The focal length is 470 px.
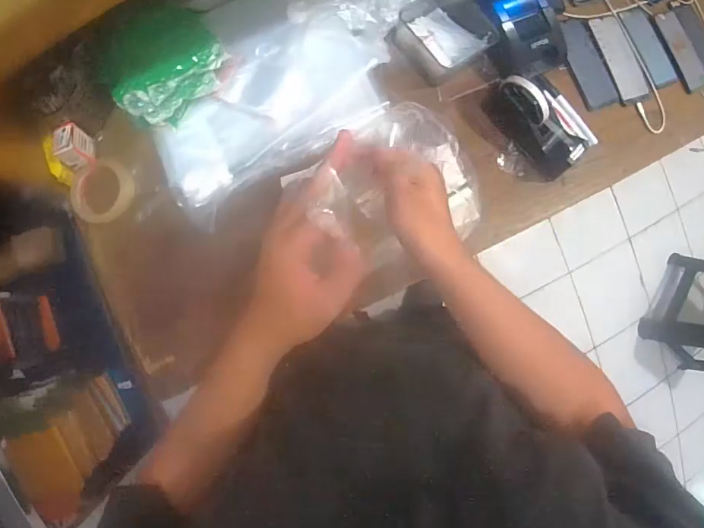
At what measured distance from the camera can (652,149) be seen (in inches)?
27.92

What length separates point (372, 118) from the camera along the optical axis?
643 mm

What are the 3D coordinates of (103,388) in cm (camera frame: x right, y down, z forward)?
(-78.1, 38.8, 127.6)

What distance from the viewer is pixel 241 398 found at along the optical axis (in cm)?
36.8

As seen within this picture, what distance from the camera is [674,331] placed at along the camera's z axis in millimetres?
1544

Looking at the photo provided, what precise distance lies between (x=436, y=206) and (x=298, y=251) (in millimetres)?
153

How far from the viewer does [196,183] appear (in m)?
0.64

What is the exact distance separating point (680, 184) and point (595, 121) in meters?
1.32

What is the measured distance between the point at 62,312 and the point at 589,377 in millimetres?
1594

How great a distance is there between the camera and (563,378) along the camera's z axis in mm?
377

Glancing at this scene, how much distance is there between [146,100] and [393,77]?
36.5cm

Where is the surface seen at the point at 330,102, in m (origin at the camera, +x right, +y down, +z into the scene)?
(-0.031, -0.234, 0.647)

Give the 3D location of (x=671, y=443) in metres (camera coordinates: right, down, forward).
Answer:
(1.475, 0.824, 1.655)

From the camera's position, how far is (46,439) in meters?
0.93

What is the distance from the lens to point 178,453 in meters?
0.36

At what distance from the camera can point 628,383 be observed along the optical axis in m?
1.65
